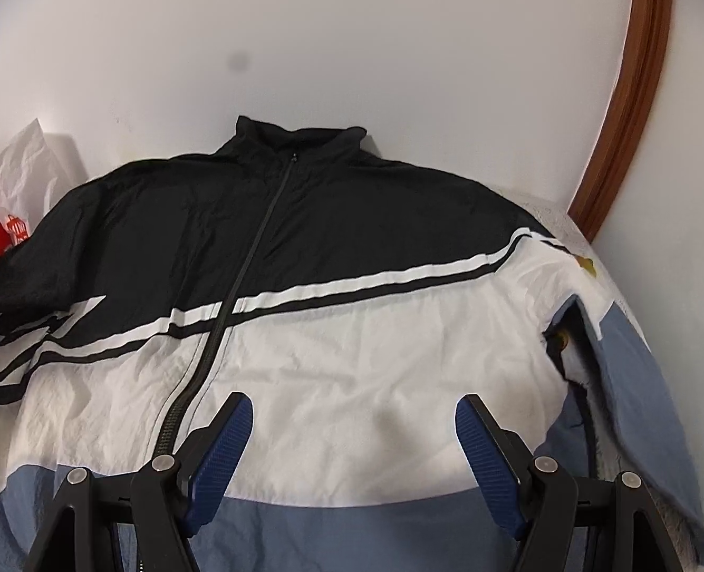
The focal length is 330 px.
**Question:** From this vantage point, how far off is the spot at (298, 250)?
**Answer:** 33.0 cm

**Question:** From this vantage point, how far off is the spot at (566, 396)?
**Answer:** 20.4 cm

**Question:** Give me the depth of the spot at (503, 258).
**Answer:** 33.1 cm

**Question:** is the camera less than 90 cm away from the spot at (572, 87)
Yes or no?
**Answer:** yes

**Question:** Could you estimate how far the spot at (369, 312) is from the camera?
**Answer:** 27.8 cm

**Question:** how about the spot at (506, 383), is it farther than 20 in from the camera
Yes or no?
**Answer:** no

